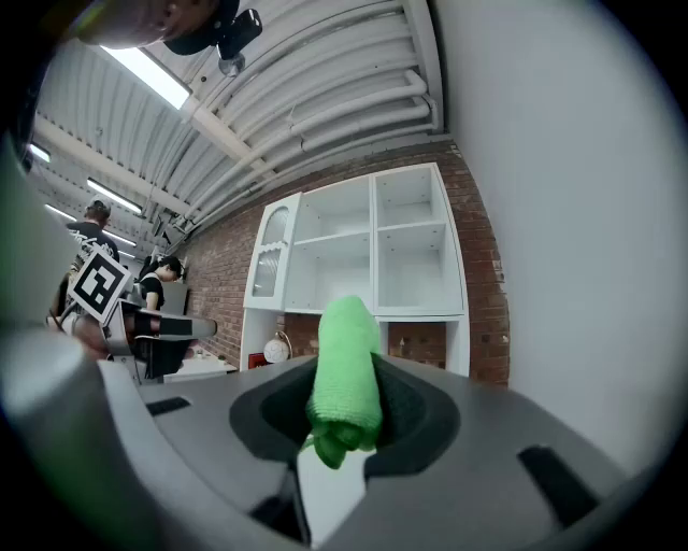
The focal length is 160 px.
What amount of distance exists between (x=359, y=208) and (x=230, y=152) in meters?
1.651

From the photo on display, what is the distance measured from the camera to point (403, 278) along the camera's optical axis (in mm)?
768

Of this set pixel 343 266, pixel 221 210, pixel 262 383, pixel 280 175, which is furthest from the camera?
pixel 221 210

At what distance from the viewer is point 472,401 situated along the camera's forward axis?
4.3 cm

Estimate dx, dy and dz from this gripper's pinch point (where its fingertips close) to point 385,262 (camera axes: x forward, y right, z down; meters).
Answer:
(0.608, 0.182, -0.110)

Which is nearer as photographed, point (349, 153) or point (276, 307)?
point (276, 307)

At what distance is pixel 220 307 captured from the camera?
4.896ft

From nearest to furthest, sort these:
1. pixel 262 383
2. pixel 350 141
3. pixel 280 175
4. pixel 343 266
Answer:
pixel 262 383, pixel 343 266, pixel 350 141, pixel 280 175

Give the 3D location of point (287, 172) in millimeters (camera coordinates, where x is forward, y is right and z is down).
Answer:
(1439, -595, -1034)

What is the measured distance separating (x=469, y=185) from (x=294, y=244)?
1114 millimetres

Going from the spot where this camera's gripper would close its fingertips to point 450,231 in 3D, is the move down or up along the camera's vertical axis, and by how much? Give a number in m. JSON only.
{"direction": "up", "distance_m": 0.203}

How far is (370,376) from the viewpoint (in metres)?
0.080

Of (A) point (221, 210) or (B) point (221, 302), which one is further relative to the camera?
(A) point (221, 210)

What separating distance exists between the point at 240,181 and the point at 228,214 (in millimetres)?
808

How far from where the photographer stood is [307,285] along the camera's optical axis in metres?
0.878

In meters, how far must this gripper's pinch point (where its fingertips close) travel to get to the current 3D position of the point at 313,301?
0.834

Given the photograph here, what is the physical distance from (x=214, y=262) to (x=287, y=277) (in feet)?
6.144

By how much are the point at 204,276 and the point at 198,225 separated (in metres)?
1.223

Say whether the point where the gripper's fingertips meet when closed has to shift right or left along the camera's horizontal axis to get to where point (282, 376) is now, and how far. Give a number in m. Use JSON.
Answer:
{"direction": "left", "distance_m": 0.023}

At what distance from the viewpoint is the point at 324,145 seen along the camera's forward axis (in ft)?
3.852

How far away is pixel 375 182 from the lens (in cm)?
70.0

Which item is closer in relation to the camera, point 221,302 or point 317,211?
point 317,211

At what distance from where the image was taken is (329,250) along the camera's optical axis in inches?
32.50

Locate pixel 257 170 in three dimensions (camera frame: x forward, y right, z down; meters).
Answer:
(1.399, -0.923, -1.083)

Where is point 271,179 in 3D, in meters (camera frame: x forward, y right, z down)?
(1.513, -0.805, -1.028)

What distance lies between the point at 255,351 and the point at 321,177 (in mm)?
1477

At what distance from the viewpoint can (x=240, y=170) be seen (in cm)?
135.5
